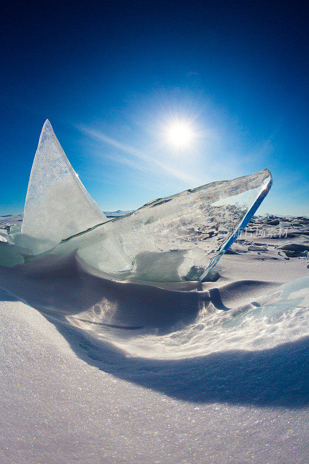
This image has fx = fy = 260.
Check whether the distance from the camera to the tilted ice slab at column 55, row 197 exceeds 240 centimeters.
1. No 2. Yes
1
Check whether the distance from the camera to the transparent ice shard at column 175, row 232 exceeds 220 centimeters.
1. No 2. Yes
1
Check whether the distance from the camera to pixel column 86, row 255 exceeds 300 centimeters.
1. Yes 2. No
2
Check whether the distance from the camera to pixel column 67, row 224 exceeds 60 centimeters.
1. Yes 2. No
1
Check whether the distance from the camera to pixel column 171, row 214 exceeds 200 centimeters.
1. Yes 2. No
2
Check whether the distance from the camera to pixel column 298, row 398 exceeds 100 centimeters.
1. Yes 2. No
2
